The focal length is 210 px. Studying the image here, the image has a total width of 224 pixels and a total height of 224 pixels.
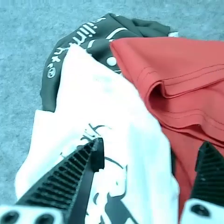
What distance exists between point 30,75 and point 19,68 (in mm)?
24

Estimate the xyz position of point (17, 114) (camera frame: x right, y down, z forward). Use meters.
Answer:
(-0.146, 0.005, 0.328)

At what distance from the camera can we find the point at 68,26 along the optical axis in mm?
332

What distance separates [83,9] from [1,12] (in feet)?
0.496

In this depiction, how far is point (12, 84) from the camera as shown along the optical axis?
0.339 metres

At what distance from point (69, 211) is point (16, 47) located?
13.16 inches

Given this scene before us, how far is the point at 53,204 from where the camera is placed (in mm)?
82

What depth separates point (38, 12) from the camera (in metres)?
0.349

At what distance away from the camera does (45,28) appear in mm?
341

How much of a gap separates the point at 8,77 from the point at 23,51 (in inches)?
1.96

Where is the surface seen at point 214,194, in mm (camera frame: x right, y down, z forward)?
(40, 32, 84)

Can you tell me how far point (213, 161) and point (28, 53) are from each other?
322 mm

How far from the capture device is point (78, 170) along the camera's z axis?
10.2 cm

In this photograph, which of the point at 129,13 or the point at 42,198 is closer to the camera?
the point at 42,198

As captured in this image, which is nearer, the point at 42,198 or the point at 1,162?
the point at 42,198

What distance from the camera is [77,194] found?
0.089 metres

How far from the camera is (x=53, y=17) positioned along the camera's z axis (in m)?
0.341

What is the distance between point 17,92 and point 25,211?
0.294 m

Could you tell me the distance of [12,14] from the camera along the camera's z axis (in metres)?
0.361

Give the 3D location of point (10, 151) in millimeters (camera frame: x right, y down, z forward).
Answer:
(-152, 58, 321)

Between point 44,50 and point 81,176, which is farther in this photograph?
point 44,50
